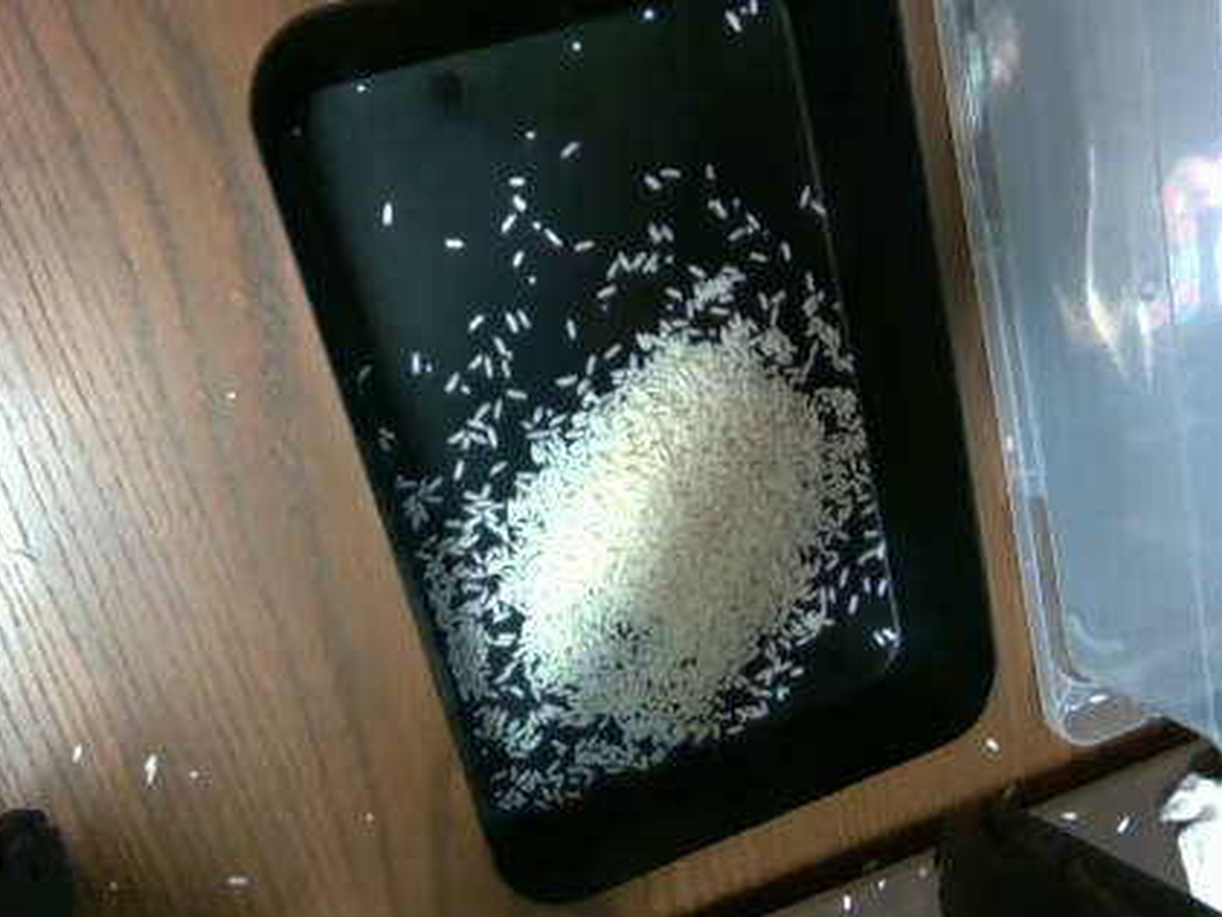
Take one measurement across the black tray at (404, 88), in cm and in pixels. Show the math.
Physical size ≈ 18.9 cm
Edges: (372, 480), (937, 295)
Apparent size = sqrt((937 - 372)^2 + (480 - 295)^2) = 595 px
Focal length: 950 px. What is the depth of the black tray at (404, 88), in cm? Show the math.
Depth = focal length * physical size / apparent size = 950 * 18.9 / 595 = 30.2 cm
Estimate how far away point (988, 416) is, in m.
0.35
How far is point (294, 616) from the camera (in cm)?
30.6
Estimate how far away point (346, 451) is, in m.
0.30
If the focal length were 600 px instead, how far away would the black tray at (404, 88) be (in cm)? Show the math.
Depth = focal length * physical size / apparent size = 600 * 18.9 / 595 = 19.1 cm
